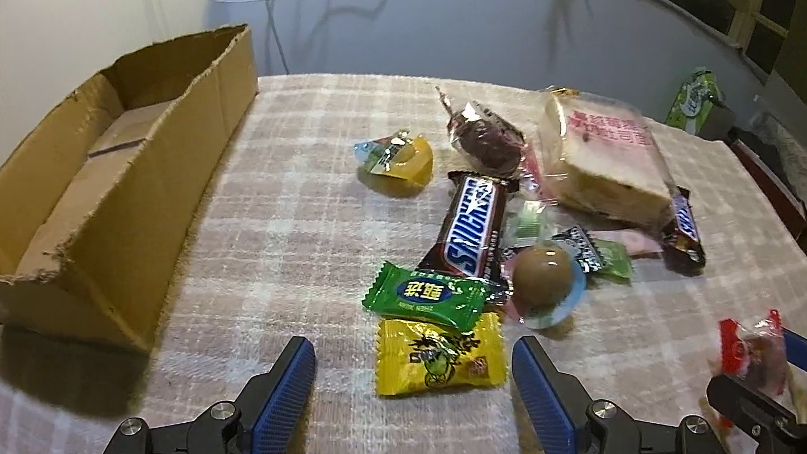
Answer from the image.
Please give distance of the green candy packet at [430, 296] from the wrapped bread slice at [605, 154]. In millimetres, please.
About 148 millimetres

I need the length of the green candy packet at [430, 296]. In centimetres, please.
About 4.7 centimetres

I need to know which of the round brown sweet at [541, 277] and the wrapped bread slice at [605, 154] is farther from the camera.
The wrapped bread slice

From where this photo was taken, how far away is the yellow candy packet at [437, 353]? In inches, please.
About 4.6 inches

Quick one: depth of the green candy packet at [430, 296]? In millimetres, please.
About 132 millimetres

